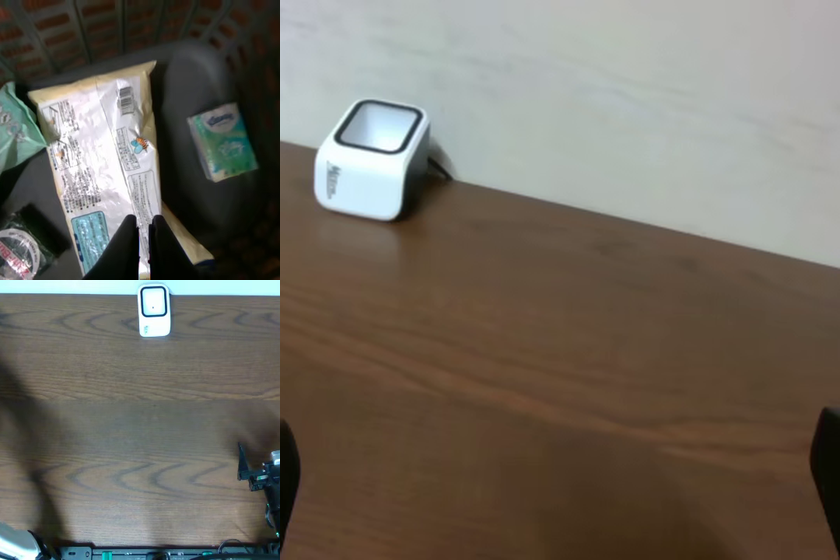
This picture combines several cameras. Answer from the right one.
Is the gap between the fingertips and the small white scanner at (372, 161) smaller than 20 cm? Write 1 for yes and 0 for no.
0

